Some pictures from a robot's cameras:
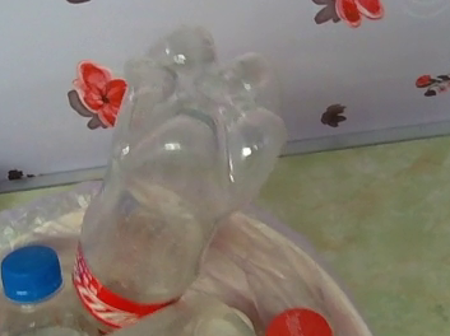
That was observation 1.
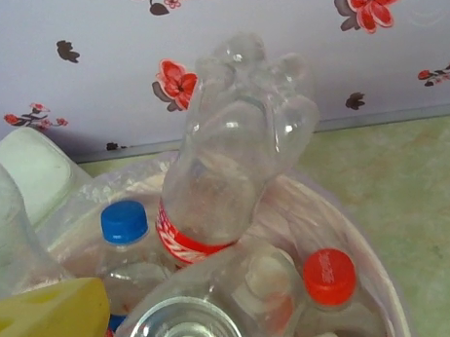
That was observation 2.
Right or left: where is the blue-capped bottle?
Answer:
Left
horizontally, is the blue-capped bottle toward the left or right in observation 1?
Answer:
Left
